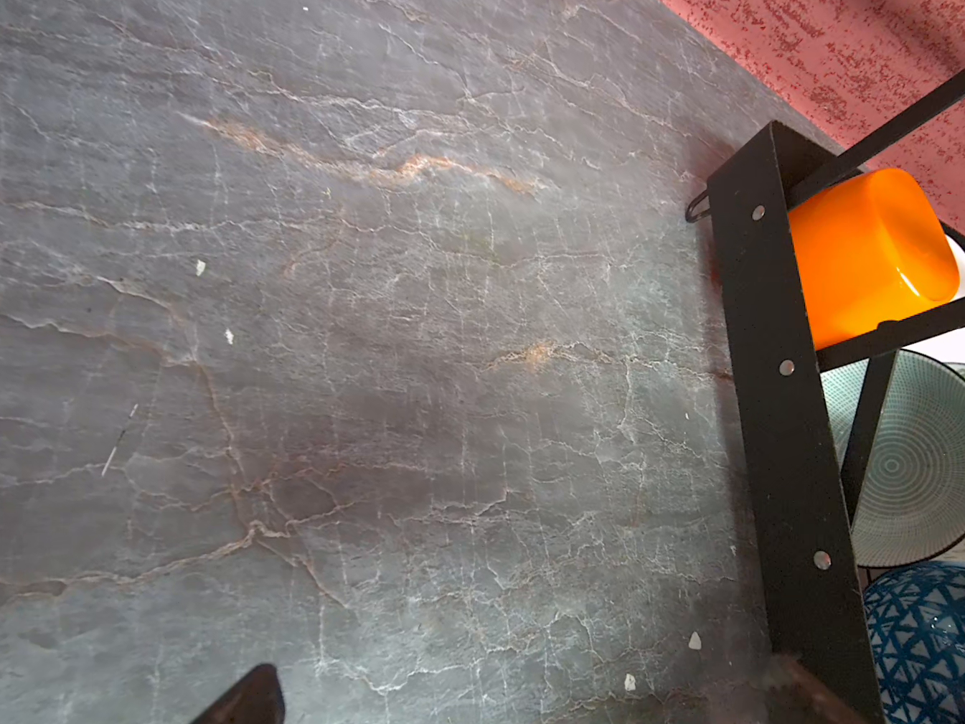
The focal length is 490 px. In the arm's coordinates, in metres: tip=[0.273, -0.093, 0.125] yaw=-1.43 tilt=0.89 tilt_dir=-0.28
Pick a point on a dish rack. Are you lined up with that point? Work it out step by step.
Dish rack: pixel (778, 430)
Going straight down, the gripper lands at: (383, 638)
Error right in the image ≈ 0.194 m
Error up in the image ≈ 0.093 m
Image right, in the arm's axes = (cos(yaw), sin(yaw)) = (cos(-1.43), sin(-1.43)) = (0.140, -0.990)
Image up, in the arm's axes = (-sin(yaw), cos(yaw)) = (0.990, 0.140)
Move = error right × image right + error up × image up = 0.194 × (0.140, -0.990) + 0.093 × (0.990, 0.140) = (0.119, -0.179) m
Target = tip + move = (0.273, -0.093) + (0.119, -0.179) = (0.392, -0.272) m
Distance to move = √(0.119² + (-0.179)²) = 0.215 m
Lined up (within 0.02 m)? 0.215 ≥ 0.02, so no
